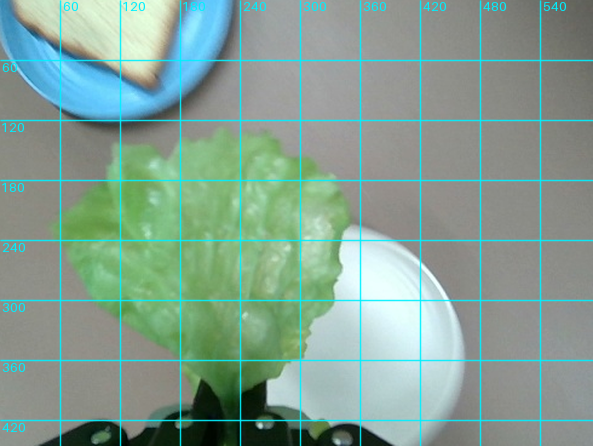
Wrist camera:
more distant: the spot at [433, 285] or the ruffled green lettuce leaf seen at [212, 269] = the spot at [433, 285]
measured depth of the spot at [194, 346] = 136 mm
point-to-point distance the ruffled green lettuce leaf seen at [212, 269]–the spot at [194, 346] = 23 mm
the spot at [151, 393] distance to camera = 417 mm
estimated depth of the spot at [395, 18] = 374 mm
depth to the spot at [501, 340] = 393 mm
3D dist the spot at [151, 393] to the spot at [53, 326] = 108 mm
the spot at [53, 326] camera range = 417 mm
